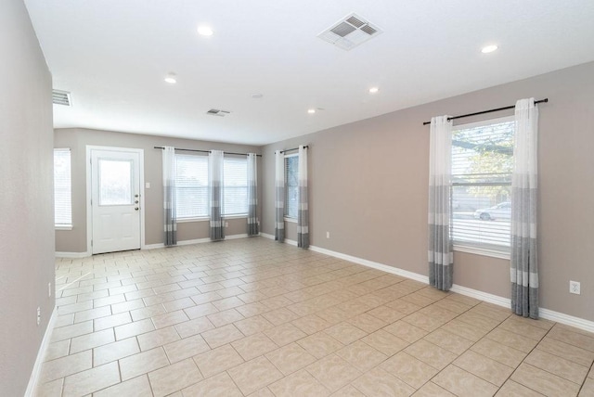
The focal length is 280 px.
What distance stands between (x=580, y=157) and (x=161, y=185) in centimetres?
701

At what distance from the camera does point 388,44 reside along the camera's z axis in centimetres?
239

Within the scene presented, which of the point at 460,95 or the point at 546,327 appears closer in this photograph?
the point at 546,327

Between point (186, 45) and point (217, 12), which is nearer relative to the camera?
point (217, 12)

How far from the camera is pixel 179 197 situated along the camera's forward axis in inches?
265

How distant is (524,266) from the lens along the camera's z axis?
3.00m

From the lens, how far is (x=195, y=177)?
6953mm

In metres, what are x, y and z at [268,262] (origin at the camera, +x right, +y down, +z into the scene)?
(-0.53, 1.19, 5.22)

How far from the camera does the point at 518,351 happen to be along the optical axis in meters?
2.40

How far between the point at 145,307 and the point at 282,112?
3.31m

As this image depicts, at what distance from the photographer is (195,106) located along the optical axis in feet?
13.5

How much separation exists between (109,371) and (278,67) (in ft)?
9.89

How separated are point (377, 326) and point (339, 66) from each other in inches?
105

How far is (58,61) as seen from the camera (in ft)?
8.90

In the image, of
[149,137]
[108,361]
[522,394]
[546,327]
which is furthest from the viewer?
[149,137]

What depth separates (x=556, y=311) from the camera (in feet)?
9.57

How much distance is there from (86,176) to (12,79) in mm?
4774

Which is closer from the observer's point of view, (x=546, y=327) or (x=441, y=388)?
(x=441, y=388)

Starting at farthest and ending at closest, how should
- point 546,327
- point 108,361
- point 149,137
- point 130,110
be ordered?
point 149,137, point 130,110, point 546,327, point 108,361

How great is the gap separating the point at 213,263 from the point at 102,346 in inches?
103

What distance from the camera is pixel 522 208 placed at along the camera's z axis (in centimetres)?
304

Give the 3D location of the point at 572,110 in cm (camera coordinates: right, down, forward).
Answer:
(278, -89, 282)

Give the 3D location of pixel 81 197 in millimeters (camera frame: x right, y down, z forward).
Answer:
(-4347, -28, 5617)
